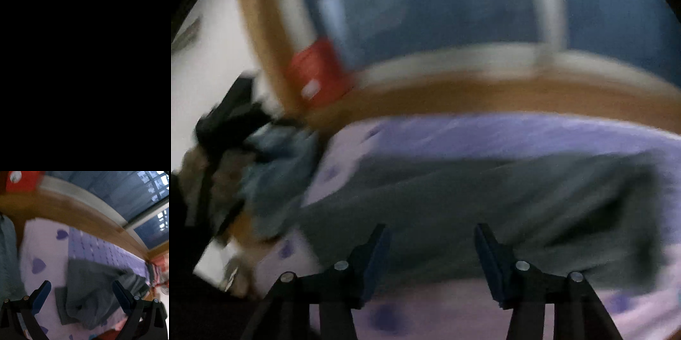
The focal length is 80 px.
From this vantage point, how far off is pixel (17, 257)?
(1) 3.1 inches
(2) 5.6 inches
2
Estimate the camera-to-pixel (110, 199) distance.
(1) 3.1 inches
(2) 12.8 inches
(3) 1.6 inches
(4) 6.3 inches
2
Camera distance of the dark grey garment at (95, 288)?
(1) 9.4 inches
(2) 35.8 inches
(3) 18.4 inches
1
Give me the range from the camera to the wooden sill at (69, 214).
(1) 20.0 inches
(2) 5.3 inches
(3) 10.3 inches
3
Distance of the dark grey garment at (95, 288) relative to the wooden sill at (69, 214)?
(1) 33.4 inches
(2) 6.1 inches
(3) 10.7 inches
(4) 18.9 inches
3
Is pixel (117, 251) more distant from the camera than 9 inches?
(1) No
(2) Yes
2
